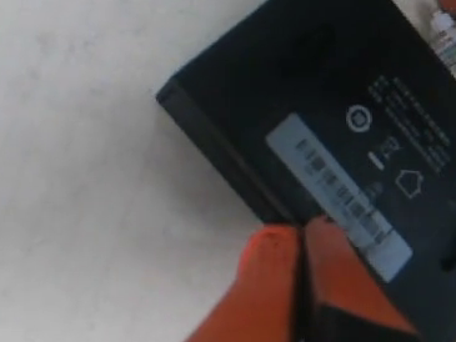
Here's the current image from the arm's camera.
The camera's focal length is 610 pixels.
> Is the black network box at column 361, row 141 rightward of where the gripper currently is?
Yes
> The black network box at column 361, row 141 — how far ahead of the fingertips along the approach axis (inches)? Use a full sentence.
The gripper's remaining advance to be level with the black network box at column 361, row 141 is 0.7 in.
